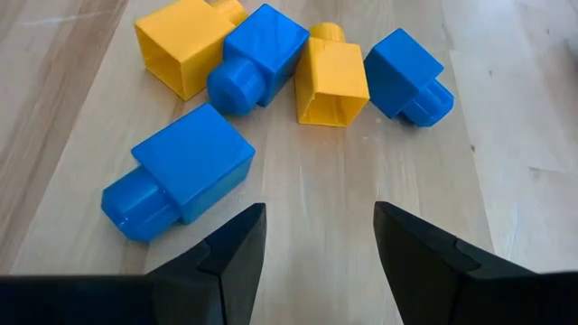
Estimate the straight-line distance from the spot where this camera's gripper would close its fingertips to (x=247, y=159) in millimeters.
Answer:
37

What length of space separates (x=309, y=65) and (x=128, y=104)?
0.095m

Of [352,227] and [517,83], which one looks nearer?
[352,227]

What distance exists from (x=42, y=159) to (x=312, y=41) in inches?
5.52

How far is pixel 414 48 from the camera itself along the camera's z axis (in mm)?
176

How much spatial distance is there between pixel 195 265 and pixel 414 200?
0.142 metres

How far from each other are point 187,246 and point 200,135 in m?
0.050

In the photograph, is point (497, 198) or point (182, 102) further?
point (497, 198)

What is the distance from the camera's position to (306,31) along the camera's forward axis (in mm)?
160

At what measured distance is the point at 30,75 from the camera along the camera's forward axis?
14.3 centimetres

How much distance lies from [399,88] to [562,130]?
16.5cm

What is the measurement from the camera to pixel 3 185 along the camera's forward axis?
0.122 metres

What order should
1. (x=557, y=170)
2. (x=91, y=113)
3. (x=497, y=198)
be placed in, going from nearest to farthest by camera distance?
1. (x=91, y=113)
2. (x=497, y=198)
3. (x=557, y=170)

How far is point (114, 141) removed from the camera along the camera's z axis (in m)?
0.140

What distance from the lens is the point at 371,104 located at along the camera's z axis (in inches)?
7.56

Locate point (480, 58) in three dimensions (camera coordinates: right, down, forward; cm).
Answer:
(15.9, -8.9, 24.4)

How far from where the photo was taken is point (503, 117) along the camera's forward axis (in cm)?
22.0

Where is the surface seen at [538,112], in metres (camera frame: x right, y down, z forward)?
(0.199, -0.041, 0.234)

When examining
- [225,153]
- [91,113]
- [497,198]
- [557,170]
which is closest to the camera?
[225,153]

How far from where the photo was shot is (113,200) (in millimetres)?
107

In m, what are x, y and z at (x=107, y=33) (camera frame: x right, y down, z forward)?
(-0.103, -0.073, 0.163)

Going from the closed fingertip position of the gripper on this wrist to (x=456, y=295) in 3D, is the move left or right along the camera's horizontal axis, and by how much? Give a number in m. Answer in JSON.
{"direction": "right", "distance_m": 0.024}

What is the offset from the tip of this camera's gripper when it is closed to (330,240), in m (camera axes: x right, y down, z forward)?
(0.010, 0.020, 0.039)

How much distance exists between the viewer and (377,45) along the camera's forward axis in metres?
0.169

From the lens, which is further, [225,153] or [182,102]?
[182,102]

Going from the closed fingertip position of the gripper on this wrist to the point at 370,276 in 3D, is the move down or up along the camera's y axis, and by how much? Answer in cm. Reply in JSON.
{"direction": "down", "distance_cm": 3.8}

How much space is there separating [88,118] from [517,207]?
25.4 centimetres
